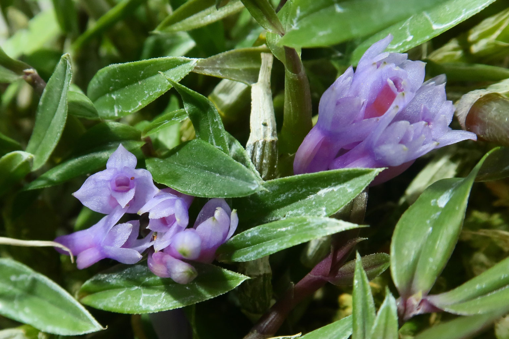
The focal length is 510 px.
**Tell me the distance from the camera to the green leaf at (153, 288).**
2.3 inches

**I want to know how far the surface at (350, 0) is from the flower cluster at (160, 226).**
1.2 inches

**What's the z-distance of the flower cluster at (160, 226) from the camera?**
2.2 inches

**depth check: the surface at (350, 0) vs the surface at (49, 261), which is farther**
the surface at (49, 261)

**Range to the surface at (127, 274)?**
2.4 inches

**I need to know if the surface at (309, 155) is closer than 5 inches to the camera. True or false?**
true

